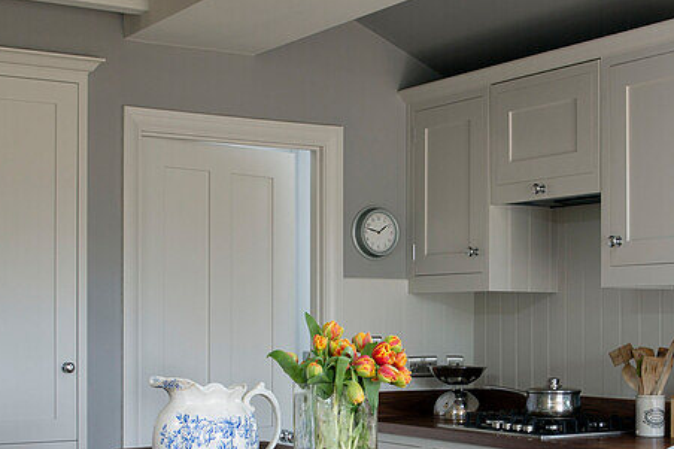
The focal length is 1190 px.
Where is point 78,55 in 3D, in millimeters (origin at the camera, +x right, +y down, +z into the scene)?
(-986, -637, 4645)

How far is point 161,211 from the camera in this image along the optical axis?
4.93m

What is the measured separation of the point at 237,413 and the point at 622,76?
2.31m

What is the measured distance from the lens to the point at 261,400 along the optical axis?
5.14 m

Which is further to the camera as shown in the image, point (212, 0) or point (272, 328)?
point (272, 328)

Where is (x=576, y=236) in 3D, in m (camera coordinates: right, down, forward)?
(0.99, 0.05, 4.90)

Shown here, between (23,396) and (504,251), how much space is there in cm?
198

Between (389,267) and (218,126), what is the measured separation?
39.5 inches

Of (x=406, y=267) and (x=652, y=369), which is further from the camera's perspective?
(x=406, y=267)

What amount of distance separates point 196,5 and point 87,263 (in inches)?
42.8

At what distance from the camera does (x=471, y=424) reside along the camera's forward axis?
15.2 feet

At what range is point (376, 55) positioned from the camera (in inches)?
211

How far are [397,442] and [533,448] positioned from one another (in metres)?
0.84

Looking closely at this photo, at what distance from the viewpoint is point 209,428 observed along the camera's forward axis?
241 cm

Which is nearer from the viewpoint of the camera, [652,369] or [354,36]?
[652,369]

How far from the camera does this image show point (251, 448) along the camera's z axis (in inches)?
97.6

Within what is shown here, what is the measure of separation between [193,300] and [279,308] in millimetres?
446

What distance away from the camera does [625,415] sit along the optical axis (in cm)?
455

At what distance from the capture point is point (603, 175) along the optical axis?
167 inches

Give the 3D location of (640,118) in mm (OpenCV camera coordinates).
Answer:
(1053, -364, 4118)

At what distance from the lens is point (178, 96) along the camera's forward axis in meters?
4.87
